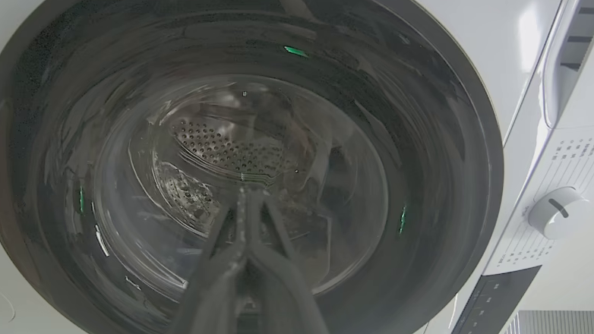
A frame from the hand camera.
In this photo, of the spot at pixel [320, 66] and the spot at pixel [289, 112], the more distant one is the spot at pixel [289, 112].
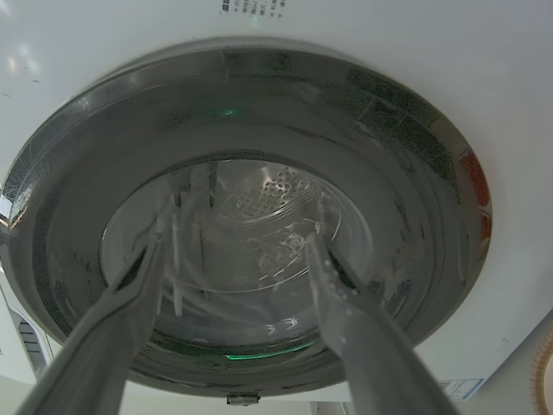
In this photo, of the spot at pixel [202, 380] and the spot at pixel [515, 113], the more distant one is the spot at pixel [202, 380].
